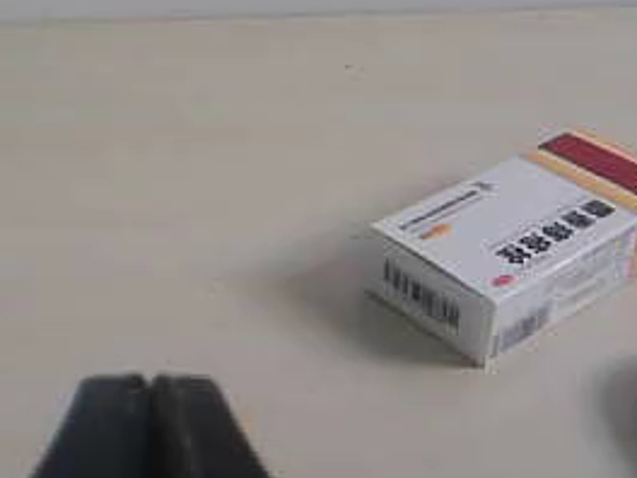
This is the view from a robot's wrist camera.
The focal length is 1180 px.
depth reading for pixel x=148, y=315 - 45.1 cm
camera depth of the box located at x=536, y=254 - 43.8 cm
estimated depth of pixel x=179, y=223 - 50.5 cm
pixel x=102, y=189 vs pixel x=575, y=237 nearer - Pixel x=575, y=237
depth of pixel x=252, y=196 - 52.3 cm
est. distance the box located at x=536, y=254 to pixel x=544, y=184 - 4.8 cm
